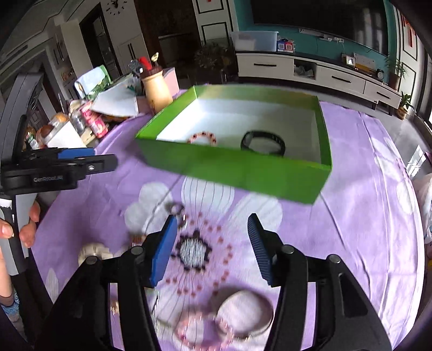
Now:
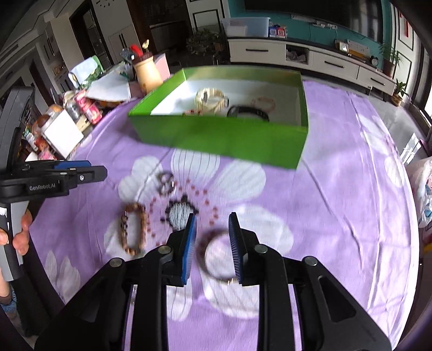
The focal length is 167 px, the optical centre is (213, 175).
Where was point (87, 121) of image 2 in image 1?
[92, 134]
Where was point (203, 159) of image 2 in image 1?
[216, 190]
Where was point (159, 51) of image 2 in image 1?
[167, 63]
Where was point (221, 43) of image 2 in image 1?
[229, 57]
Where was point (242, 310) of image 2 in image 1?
[253, 344]
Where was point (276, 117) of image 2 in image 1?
[292, 144]
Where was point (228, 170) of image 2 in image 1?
[244, 204]
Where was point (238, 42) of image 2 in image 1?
[246, 56]
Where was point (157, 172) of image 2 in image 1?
[166, 202]
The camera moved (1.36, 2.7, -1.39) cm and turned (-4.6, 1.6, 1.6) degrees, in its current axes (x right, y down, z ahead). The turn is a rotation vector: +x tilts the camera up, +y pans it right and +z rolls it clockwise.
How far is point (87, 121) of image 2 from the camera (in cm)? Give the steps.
Match in image 1: (92, 134)
Lens distortion: too large to triangulate
Estimated depth ≈ 44.5 cm
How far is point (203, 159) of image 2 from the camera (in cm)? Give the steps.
Match in image 1: (216, 190)
Lens distortion: small
Without the rotation = (216, 190) rotated by (4.6, -1.6, -1.6) degrees = (212, 177)
Disparity in y = 177 - 159 = 18 px
Pixels from centre = 177 - 175 = 2 px
Depth = (focal length * move down - pixels from centre * move ahead) / disparity = (167 * 2.7 - 2 * (-1.39)) / 18 = (450.9 - (-2.78)) / 18 = 453.68 / 18 = 25.2 cm
